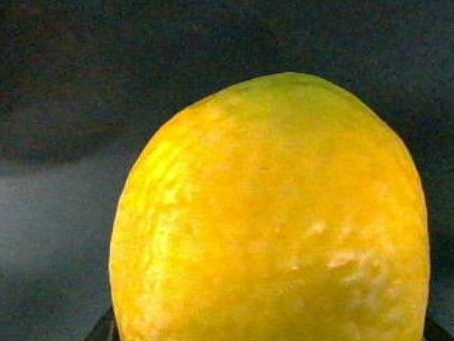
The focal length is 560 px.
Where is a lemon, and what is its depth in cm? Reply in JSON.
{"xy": [271, 243], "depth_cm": 7.1}
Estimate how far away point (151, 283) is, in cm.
7.6
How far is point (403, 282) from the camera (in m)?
0.075
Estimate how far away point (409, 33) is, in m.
0.128
